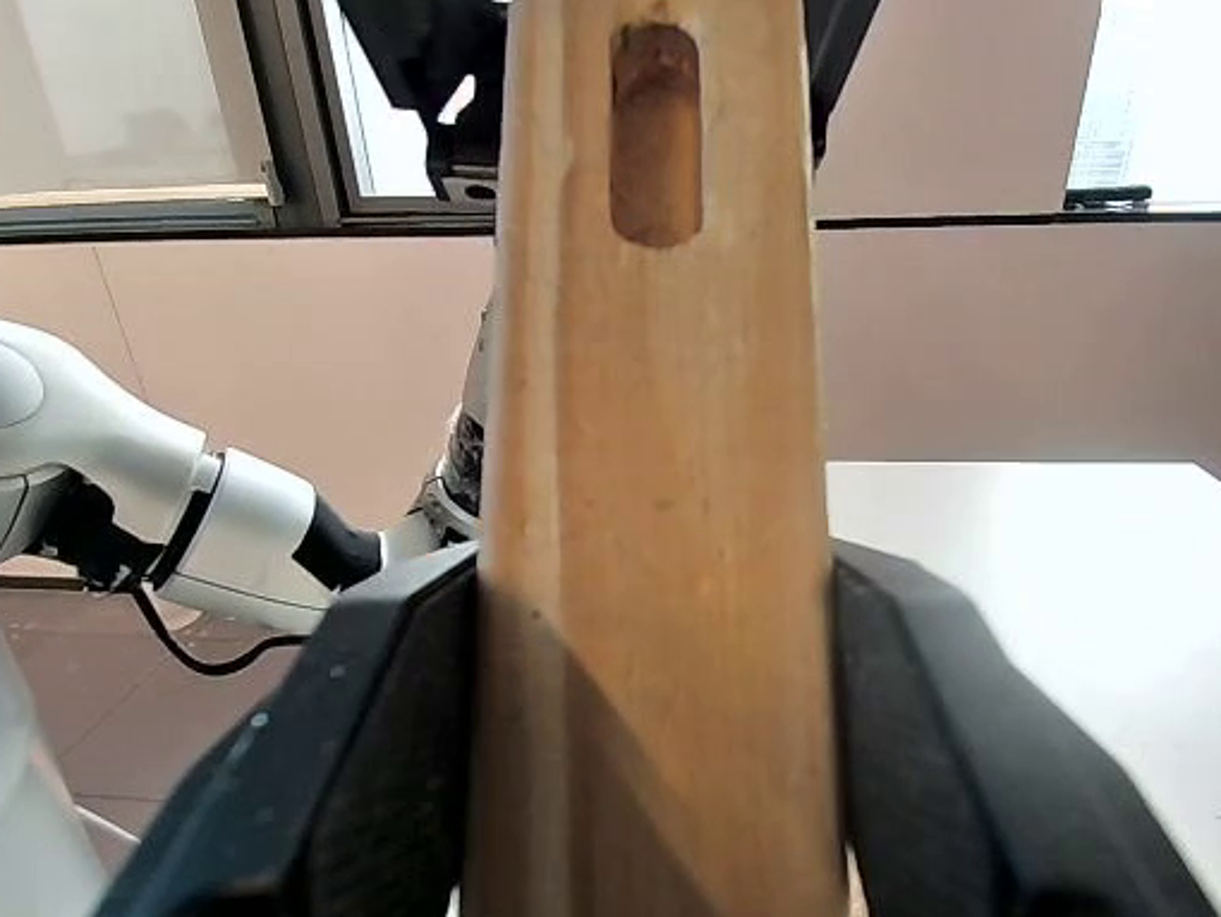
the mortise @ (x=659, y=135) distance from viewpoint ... 9.8 cm
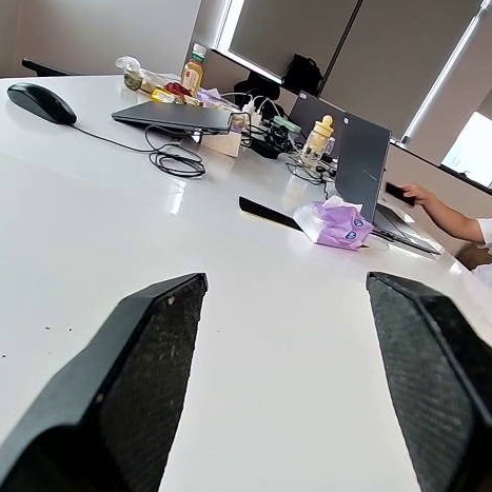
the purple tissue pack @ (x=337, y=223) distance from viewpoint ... 58.0 cm
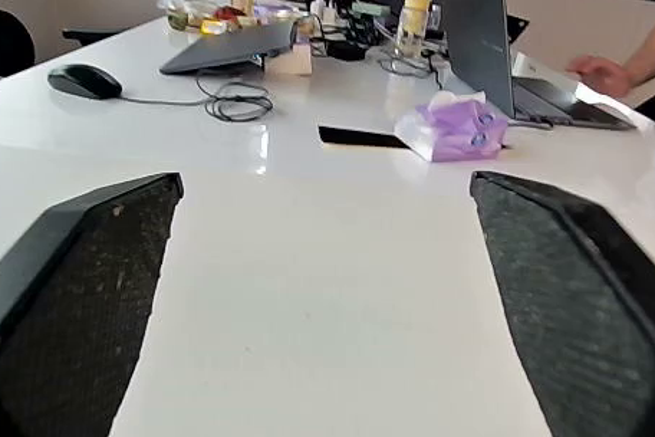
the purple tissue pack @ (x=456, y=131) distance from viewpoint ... 57.4 cm
